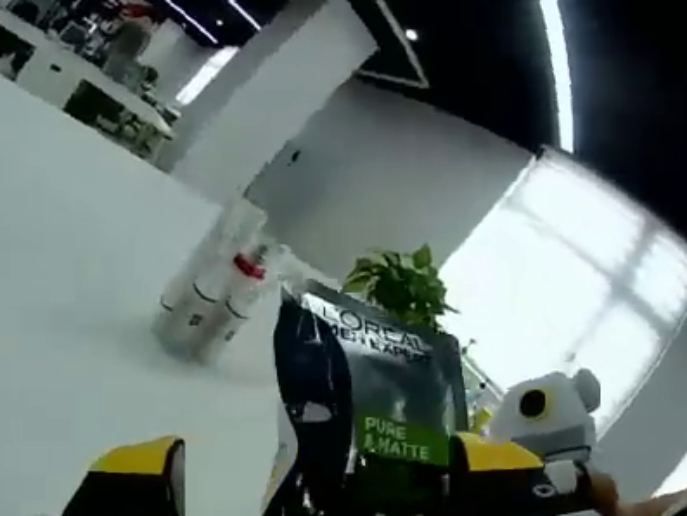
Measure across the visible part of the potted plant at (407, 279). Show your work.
Real span: about 32.2 cm
Endpoints: (364, 256), (445, 299)
Span in the image = sqrt((445 - 364)^2 + (299 - 256)^2) = 92 px
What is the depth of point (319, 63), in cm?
263.4
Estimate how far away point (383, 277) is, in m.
1.205
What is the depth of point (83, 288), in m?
0.352
